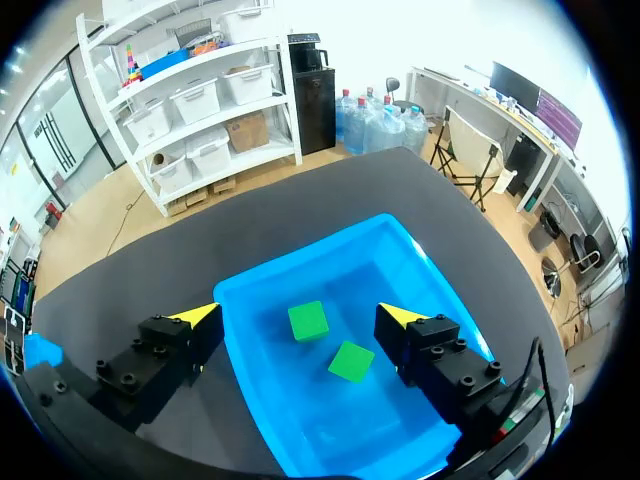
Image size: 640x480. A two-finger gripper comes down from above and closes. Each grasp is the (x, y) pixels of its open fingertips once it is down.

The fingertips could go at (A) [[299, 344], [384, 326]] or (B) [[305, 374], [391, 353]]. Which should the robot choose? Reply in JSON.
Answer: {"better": "B", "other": "slips"}

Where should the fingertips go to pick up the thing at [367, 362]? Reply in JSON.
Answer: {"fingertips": [[323, 350], [374, 372]]}

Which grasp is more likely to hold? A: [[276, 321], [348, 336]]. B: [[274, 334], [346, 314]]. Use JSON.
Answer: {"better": "B", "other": "blocked"}

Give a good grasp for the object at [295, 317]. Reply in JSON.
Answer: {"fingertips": [[283, 332], [336, 317]]}

